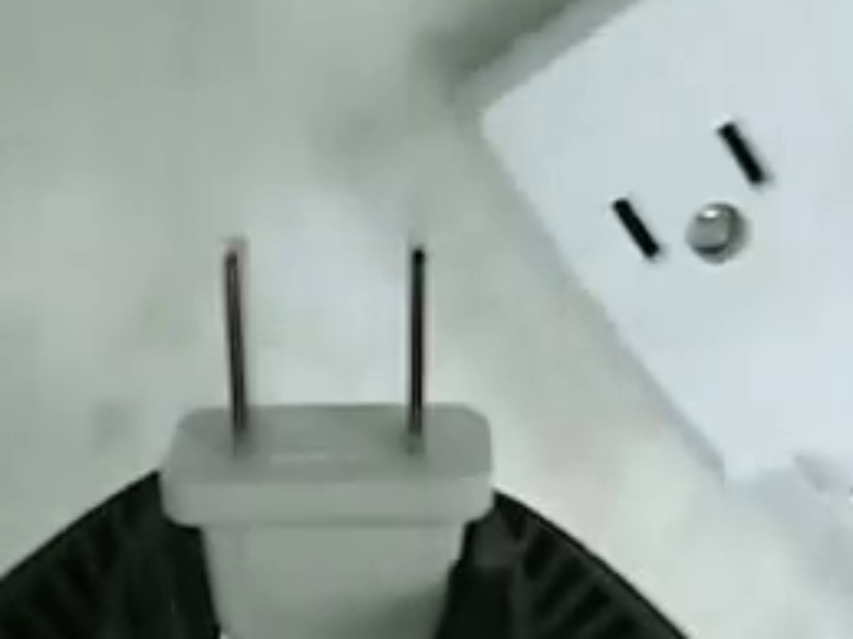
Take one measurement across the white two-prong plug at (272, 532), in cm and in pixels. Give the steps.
Real size: about 2.5 cm
Edge pixels: (163, 499), (446, 585)
Size in pixels = sqrt((446 - 163)^2 + (585 - 499)^2) = 296 px
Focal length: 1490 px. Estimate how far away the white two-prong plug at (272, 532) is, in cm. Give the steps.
Depth = focal length * real size / size in pixels = 1490 * 2.5 / 296 = 12.6 cm
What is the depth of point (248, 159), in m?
0.162
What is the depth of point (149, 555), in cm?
12.1
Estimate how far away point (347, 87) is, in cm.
16.0
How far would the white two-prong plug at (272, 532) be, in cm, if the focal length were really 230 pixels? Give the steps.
Depth = focal length * real size / size in pixels = 230 * 2.5 / 296 = 1.9 cm
